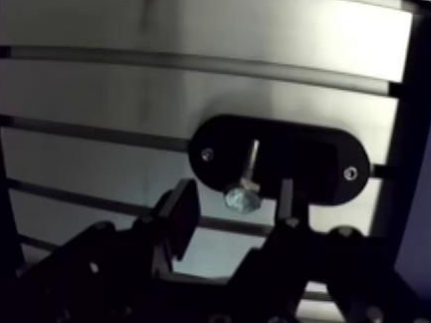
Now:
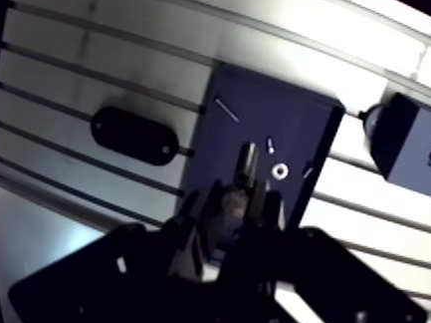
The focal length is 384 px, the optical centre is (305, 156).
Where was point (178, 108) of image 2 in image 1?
[358, 95]
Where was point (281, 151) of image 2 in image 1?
out of view
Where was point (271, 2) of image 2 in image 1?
out of view
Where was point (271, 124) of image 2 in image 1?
out of view
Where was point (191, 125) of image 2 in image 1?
[387, 121]
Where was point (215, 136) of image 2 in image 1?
out of view
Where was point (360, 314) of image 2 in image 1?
on the gripper
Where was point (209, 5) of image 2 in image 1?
out of view
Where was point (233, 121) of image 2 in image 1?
out of view
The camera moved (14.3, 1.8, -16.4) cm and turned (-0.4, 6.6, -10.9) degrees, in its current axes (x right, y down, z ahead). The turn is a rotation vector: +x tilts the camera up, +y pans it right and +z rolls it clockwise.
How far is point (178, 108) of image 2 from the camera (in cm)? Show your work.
In image 1: (358, 95)
Lens distortion: too large to triangulate
Depth: about 37.8 cm
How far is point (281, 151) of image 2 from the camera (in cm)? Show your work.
In image 1: out of view, so can't triangulate
Depth: about 39.4 cm
